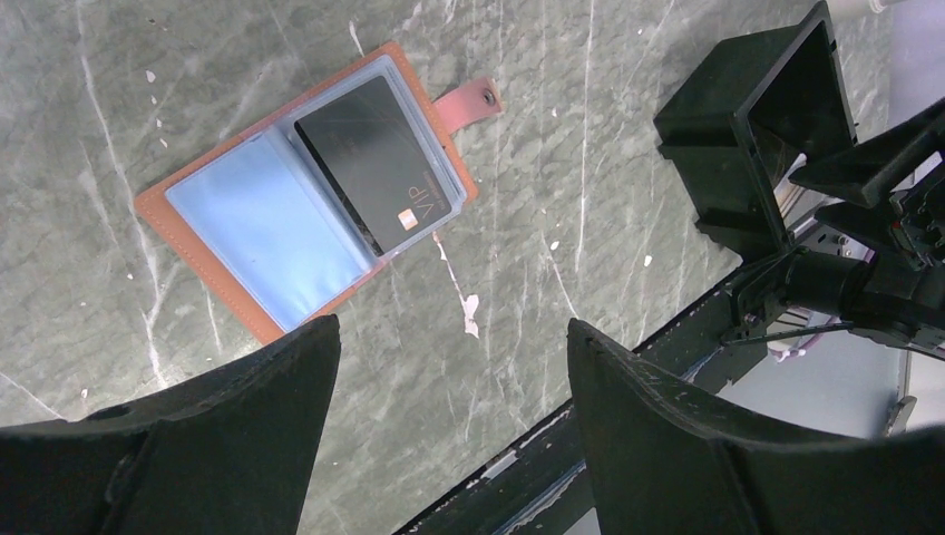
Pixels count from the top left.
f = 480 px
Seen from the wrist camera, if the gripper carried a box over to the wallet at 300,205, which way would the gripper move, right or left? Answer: Left
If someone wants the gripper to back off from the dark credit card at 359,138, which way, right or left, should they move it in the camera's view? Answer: Right
